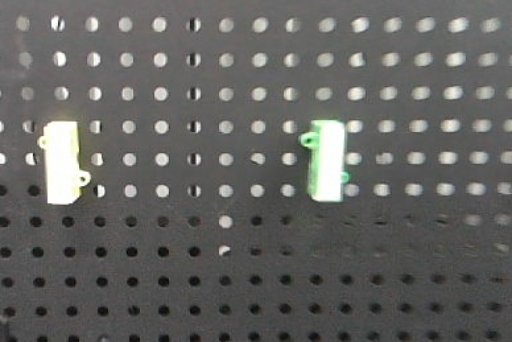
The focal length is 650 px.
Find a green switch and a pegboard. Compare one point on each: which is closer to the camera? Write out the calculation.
Green switch: pixel (326, 136), depth ≈ 30.8 cm
Pegboard: pixel (458, 304), depth ≈ 34.8 cm
Depths: 30.8 < 34.8
Closer to the camera: green switch
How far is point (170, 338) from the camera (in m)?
0.34
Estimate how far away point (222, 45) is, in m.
0.31
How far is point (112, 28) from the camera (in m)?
0.31
